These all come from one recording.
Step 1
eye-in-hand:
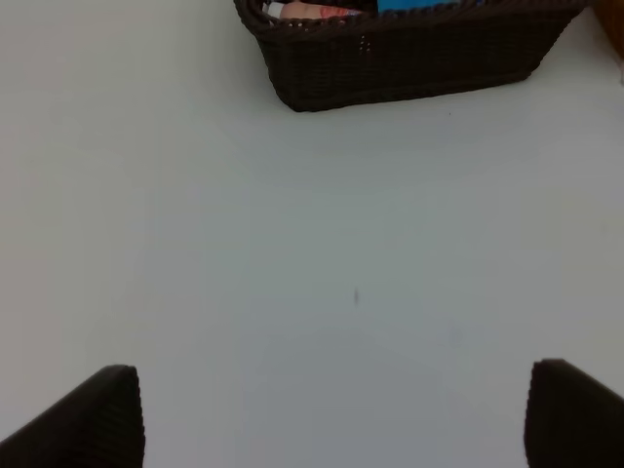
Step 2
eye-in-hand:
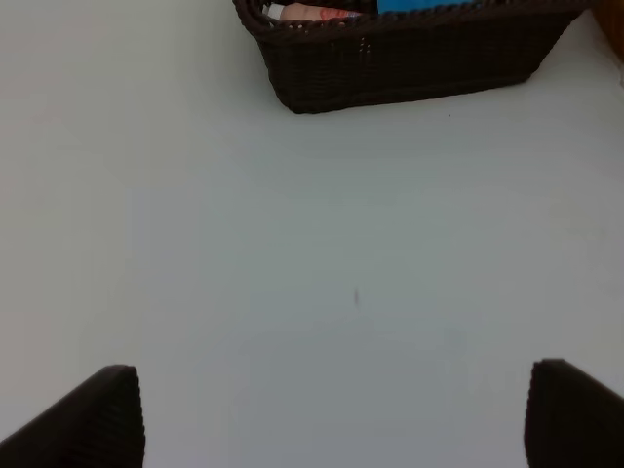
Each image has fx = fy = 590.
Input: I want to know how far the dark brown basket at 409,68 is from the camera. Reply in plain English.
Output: It's roughly 374 mm from the lens.
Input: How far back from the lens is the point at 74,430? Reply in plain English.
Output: Roughly 94 mm.
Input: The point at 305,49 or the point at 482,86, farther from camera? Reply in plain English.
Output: The point at 482,86, I'd say.
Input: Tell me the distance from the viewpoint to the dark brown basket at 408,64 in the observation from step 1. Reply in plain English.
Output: Close to 372 mm.
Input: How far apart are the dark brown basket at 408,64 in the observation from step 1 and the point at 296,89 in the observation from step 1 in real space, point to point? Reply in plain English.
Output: 72 mm
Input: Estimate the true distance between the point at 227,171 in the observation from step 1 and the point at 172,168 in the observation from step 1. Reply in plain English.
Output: ~36 mm
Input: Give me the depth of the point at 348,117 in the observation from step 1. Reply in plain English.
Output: Roughly 414 mm from the viewpoint.
